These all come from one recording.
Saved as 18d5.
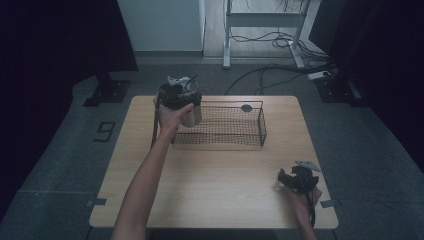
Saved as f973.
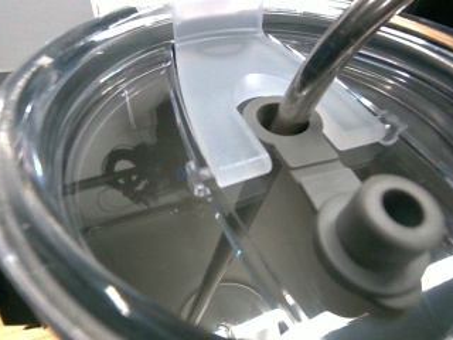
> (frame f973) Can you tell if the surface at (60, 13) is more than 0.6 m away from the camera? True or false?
true
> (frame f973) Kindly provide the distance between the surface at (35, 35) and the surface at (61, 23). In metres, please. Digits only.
0.13
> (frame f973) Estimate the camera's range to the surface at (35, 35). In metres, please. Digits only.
1.33
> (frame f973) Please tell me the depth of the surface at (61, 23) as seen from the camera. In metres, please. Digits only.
1.32
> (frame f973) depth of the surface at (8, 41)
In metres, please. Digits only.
1.32
